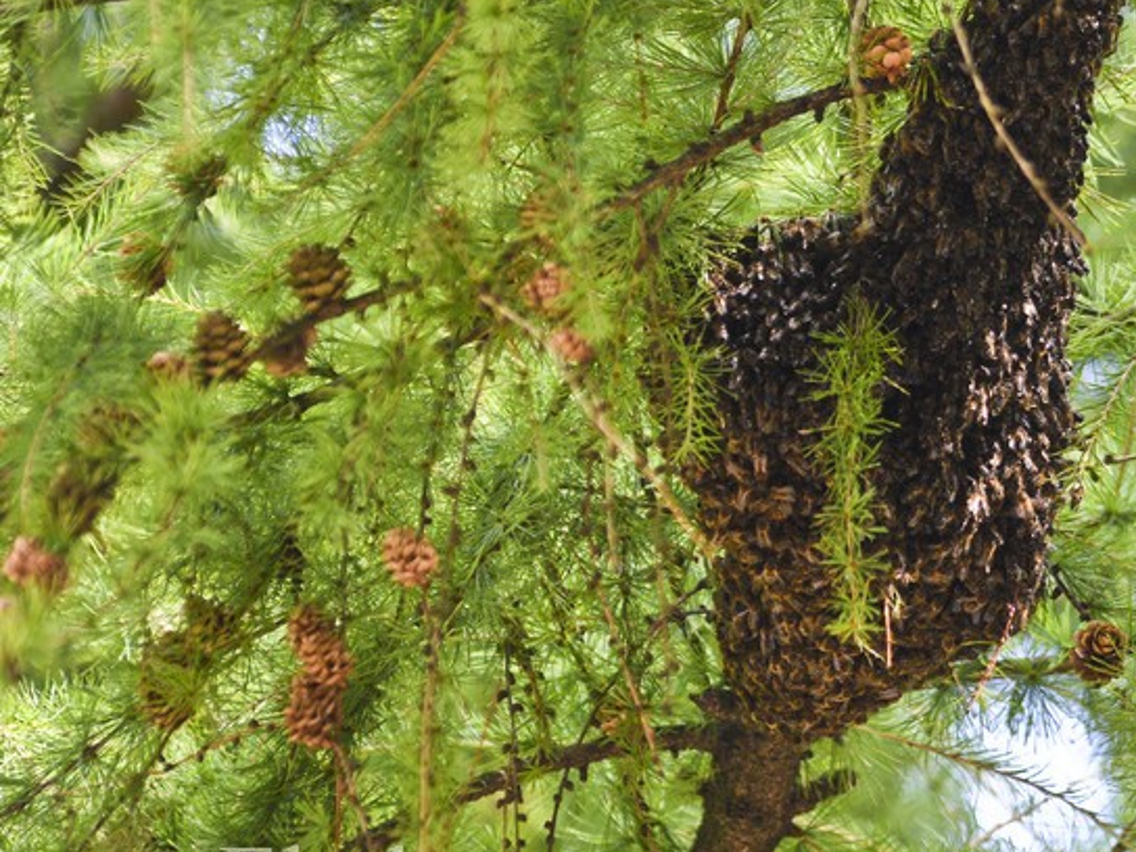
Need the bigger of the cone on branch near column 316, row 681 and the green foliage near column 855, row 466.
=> green foliage
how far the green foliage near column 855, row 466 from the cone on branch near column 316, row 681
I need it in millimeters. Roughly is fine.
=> 209
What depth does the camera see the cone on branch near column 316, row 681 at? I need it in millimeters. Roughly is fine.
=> 1021
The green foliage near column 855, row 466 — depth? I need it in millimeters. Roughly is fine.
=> 1006
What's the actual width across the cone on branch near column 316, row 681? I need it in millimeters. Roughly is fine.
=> 20
